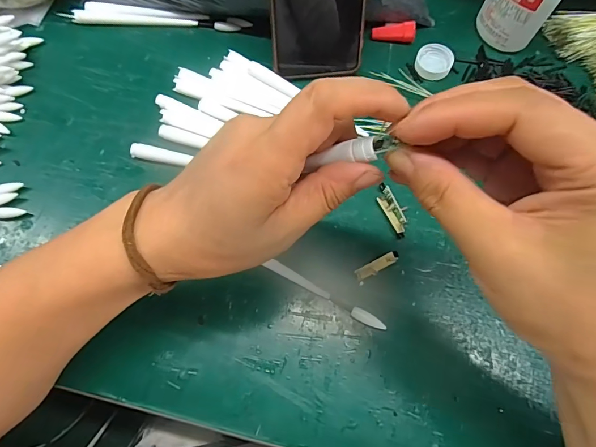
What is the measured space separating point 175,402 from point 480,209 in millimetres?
222

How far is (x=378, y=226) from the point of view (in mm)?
303

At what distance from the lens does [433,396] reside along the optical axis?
0.883 feet

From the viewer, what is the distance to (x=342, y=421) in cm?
26.1

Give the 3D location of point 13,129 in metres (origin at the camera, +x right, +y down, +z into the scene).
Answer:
(-0.243, -0.081, 0.327)

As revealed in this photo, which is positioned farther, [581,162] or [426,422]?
[426,422]

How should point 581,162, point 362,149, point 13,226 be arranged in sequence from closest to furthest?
point 581,162, point 362,149, point 13,226

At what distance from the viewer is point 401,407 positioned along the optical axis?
265 millimetres

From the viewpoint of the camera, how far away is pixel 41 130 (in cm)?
32.9

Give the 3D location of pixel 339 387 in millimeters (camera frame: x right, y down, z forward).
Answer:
(27, 107, 267)

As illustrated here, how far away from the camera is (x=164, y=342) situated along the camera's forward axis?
277 millimetres

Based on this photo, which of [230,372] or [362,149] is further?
[230,372]

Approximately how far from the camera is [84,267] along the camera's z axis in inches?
7.43

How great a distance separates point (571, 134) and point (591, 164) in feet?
0.036

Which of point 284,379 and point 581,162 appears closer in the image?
point 581,162

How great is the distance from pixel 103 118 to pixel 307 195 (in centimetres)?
24.7

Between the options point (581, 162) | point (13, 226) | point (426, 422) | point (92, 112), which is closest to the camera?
point (581, 162)

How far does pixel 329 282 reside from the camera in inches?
11.45

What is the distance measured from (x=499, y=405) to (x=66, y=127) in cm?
39.3

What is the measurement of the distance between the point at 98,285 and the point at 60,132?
0.682 ft

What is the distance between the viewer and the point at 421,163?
15.7 centimetres

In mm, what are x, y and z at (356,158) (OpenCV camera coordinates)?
(26, -30, 173)

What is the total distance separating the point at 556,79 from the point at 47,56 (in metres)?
0.471
